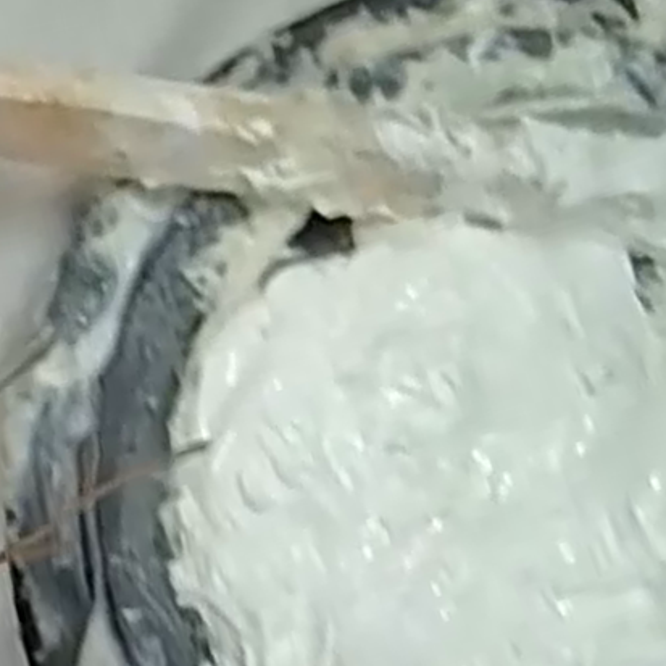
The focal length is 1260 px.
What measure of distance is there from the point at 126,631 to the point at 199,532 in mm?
29

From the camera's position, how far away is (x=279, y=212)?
12.83 inches

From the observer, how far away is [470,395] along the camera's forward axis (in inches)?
12.28

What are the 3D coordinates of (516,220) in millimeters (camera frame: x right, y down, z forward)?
(48, -30, 332)

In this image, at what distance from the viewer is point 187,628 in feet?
0.99

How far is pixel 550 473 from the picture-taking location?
313mm

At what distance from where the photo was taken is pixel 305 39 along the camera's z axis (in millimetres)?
339

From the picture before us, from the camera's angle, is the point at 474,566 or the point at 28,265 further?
the point at 28,265

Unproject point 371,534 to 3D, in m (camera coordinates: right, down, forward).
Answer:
(0.009, 0.048, 0.307)

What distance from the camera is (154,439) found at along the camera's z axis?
312 millimetres

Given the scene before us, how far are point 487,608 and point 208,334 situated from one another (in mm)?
95

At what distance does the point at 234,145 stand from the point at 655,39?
0.12 metres

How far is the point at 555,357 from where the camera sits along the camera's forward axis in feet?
1.04

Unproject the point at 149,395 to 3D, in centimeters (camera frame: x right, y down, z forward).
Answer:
(-4.6, 1.6, 31.5)

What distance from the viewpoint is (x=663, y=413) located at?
32.5 cm

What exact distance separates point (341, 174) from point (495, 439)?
0.07m

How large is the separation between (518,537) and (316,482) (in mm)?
50

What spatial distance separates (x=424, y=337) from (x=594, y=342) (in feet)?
0.14

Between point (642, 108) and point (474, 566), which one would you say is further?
point (642, 108)

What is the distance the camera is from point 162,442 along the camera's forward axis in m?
0.31

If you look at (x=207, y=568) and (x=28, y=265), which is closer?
(x=207, y=568)
